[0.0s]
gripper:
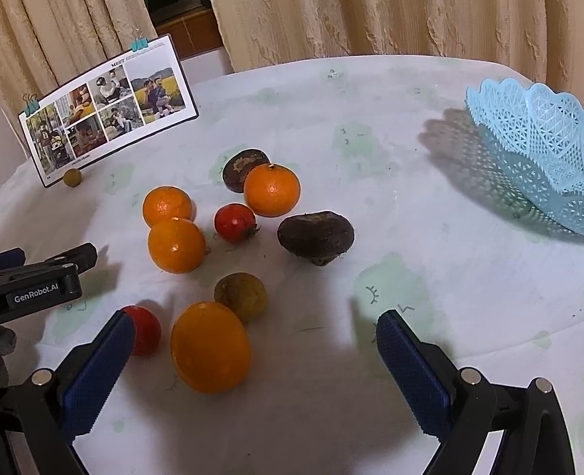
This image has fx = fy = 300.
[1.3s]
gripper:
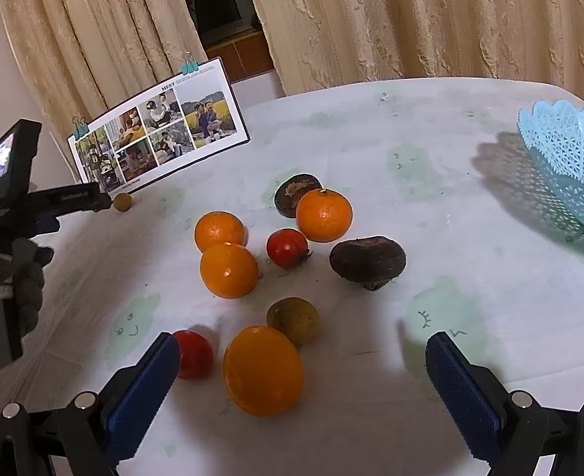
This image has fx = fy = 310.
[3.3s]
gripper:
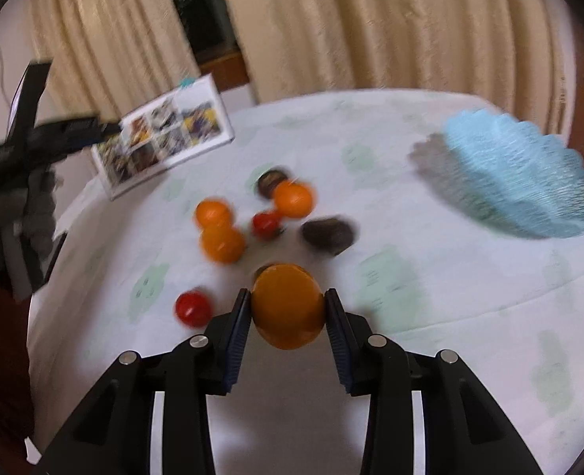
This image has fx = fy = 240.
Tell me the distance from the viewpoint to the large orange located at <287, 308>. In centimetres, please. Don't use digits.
eleven centimetres
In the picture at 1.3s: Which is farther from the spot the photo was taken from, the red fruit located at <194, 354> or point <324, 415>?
the red fruit located at <194, 354>
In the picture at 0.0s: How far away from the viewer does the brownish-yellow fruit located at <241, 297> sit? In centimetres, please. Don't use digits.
fifteen centimetres
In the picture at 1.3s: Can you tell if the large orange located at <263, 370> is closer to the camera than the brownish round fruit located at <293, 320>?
yes
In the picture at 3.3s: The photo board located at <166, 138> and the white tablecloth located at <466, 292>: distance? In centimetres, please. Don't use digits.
fifty centimetres
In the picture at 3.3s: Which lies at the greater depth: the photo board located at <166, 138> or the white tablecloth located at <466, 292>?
the photo board
